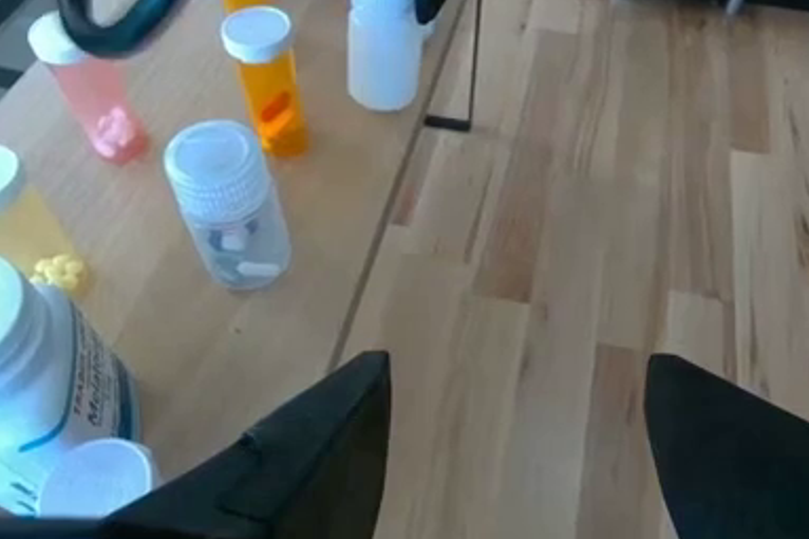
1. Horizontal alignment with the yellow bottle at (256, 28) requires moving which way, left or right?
left
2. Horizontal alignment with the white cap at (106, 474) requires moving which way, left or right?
left
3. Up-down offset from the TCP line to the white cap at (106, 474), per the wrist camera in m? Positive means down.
0.049
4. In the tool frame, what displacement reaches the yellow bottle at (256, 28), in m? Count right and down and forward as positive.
(-0.096, -0.052, 0.192)
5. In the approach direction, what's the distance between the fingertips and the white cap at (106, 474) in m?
0.042
